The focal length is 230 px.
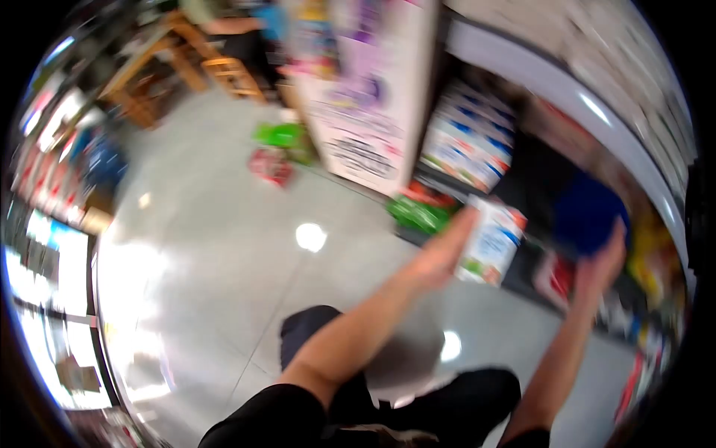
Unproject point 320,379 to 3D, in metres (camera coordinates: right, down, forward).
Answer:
(-0.045, 0.214, 0.244)

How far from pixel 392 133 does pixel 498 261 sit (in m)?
0.328

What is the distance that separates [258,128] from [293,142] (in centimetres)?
20.0

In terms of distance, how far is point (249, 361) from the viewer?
2.283 feet

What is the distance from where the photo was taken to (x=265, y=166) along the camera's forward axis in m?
0.816

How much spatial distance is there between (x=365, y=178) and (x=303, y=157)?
0.916 feet

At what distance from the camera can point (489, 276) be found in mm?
268

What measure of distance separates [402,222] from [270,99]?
0.917 m

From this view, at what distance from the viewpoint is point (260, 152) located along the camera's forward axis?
2.714 feet

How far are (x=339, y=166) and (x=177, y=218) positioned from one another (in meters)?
0.945

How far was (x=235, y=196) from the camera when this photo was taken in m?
0.891

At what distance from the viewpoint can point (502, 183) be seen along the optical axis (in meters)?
0.478

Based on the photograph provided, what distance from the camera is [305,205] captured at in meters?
0.878

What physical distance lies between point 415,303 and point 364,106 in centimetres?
36.7

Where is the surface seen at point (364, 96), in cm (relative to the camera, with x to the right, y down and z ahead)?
(2.0, -23.0, 39.6)

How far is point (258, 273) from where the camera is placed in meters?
0.806

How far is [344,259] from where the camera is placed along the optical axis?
2.933ft

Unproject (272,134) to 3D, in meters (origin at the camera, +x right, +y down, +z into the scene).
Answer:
(-0.338, -0.340, 0.867)
